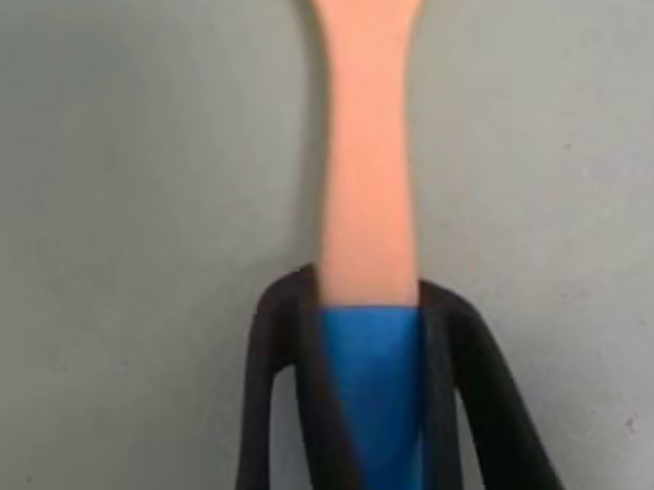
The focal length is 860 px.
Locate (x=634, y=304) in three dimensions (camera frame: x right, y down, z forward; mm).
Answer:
(45, 9, 128)

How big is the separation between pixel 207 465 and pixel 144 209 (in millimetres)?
41

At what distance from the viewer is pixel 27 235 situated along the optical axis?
13.5 centimetres

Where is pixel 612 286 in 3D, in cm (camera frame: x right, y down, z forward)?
(4.2, 0.6, 12.9)

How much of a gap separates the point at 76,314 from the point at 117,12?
0.048 meters

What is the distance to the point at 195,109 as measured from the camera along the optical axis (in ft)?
0.444

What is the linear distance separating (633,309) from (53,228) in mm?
89

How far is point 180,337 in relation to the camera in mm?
131

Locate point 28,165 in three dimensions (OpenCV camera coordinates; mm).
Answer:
(-47, -12, 136)

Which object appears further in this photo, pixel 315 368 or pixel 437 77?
pixel 437 77

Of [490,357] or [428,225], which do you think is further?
[428,225]

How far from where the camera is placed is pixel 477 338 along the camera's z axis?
106 millimetres

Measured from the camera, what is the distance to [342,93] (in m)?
0.123

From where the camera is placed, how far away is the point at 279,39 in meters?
0.136

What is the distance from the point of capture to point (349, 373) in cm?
11.1

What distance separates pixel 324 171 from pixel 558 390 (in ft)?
0.156

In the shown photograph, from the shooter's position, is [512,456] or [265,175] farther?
[265,175]

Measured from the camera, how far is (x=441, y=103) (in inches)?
5.25

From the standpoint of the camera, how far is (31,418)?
0.429ft

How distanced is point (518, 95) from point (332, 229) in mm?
38
